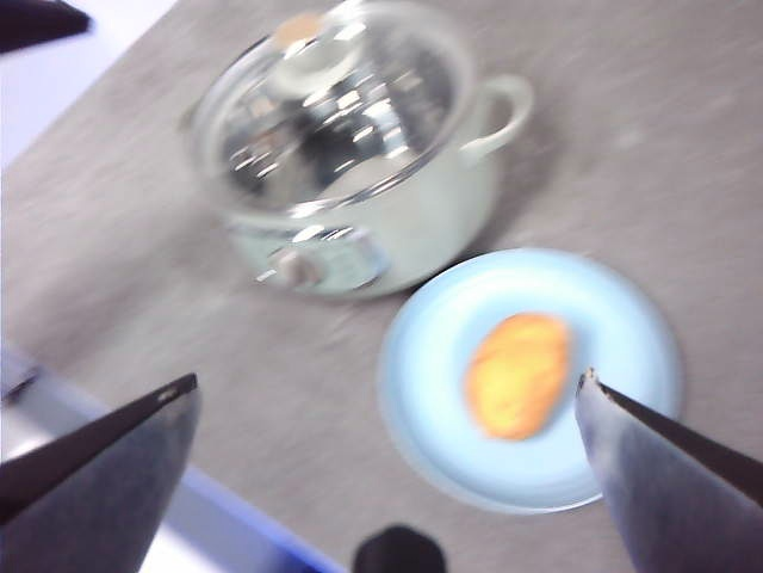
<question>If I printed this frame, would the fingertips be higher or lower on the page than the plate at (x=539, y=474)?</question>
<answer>higher</answer>
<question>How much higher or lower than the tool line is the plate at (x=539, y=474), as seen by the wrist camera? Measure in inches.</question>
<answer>down by 7.0 inches</answer>
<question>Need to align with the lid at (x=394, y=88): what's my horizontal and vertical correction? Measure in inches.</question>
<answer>right by 0.1 inches, up by 2.4 inches</answer>
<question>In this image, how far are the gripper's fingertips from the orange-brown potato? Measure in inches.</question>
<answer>9.0 inches</answer>
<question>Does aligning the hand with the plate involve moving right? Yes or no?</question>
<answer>yes</answer>
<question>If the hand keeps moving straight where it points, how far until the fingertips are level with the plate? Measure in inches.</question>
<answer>7.0 inches</answer>
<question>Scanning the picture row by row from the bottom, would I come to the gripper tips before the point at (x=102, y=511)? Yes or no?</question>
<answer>no</answer>
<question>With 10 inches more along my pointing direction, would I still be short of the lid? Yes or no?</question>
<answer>yes</answer>
